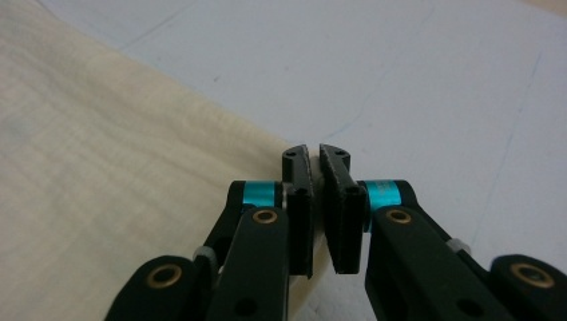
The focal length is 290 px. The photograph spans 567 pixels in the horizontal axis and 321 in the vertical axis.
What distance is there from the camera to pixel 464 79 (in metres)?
0.168

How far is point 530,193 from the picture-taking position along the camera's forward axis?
0.135 m

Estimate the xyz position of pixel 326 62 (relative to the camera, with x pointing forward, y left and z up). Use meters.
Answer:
(0.171, -0.026, 0.058)

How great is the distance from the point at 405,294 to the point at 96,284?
11.1 centimetres

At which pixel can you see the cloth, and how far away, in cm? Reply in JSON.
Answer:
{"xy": [99, 166], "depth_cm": 13.3}

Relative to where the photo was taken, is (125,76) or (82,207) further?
(125,76)

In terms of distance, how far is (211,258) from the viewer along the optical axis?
2.50 inches

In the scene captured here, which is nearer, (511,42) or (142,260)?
(142,260)

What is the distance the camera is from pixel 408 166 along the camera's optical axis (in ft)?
0.456

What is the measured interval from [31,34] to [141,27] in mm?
64

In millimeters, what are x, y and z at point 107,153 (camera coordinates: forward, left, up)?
(137, 83, 3)

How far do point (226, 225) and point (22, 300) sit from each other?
0.094 metres

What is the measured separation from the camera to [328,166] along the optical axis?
9.2 centimetres

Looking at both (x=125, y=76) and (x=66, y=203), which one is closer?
(x=66, y=203)

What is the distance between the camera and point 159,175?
0.132 meters

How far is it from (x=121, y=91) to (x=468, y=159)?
0.182m

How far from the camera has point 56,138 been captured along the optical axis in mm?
140

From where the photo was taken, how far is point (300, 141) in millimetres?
144
